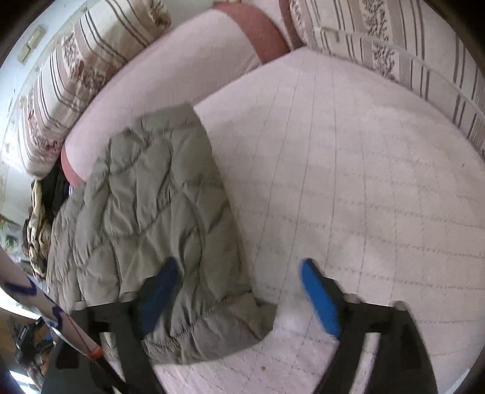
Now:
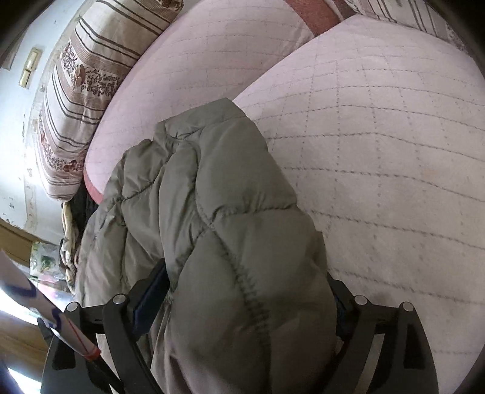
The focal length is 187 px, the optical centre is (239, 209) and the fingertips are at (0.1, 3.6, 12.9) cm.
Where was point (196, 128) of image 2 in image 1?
[168, 128]
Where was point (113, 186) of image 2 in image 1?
[103, 164]
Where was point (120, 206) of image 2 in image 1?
[108, 179]
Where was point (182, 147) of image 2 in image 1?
[158, 141]
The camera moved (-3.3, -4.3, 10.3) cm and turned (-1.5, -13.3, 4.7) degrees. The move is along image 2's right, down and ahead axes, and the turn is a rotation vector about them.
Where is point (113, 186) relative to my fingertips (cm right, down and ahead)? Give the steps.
Match in image 1: (103, 164)
Lens distortion: too large to triangulate
Depth ≈ 14.7 cm
Right of the camera ≈ -11.9 cm
Down from the camera ≈ -2.1 cm
Offset = (right, down, depth) − fingertips = (-11.9, -2.1, 14.7) − (0.1, 3.6, 12.9) = (-12.0, -5.7, 1.8) cm
Between the fingers? no
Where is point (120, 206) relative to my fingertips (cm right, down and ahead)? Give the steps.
Match in image 1: (108, 179)
Lens distortion: too large to triangulate
Depth ≈ 13.5 cm
Right of the camera ≈ -10.1 cm
Down from the camera ≈ -0.2 cm
Offset = (right, down, depth) − fingertips = (-10.1, -0.2, 13.5) − (0.1, 3.6, 12.9) = (-10.2, -3.8, 0.6) cm
Between the fingers? no
